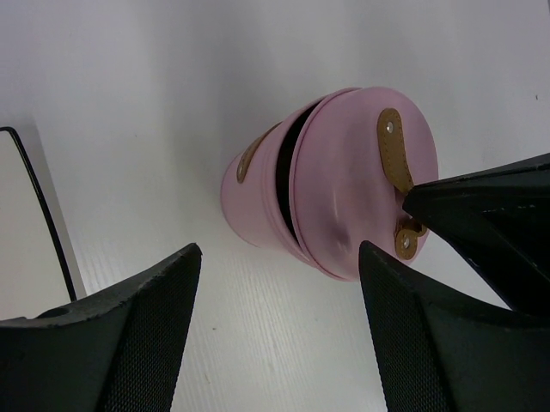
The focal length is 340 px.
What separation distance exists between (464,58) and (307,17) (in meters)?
0.22

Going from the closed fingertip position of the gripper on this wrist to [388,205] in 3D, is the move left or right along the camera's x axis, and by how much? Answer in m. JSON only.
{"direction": "right", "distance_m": 0.058}

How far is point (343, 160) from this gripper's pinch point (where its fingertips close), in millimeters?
54

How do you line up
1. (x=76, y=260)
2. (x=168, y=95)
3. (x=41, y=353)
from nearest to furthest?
(x=41, y=353)
(x=76, y=260)
(x=168, y=95)

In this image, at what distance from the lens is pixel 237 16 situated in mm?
321

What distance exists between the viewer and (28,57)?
264 millimetres

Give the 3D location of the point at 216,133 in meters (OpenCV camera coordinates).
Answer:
(-0.058, -0.069, 0.314)

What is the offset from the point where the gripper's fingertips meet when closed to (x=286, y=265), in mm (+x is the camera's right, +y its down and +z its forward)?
(8, 39, 187)

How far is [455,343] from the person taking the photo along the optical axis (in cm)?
6.6

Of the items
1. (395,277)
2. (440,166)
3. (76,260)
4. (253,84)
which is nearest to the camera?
(395,277)

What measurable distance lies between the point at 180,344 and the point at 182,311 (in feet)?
0.04

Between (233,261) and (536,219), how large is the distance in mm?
247

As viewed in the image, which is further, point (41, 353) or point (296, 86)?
point (296, 86)

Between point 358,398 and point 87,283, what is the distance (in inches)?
11.76

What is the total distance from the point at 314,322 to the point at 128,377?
11.30 inches

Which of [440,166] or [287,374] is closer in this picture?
[287,374]

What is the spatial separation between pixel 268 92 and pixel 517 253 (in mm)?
263

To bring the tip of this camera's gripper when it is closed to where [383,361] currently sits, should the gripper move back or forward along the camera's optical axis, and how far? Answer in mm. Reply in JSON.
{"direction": "back", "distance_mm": 37}

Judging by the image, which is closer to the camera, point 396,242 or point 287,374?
point 396,242

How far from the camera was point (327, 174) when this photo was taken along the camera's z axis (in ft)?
0.52

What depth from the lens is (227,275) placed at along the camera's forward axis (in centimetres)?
31.7

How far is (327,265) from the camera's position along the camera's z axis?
17.0 cm

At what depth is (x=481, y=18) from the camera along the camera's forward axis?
0.43m

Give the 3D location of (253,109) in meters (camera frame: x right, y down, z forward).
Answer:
(-0.026, -0.095, 0.326)

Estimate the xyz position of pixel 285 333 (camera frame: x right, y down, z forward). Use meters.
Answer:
(0.006, 0.126, 0.336)

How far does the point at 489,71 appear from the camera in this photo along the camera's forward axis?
435 mm

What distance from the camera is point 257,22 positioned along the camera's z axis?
12.91 inches
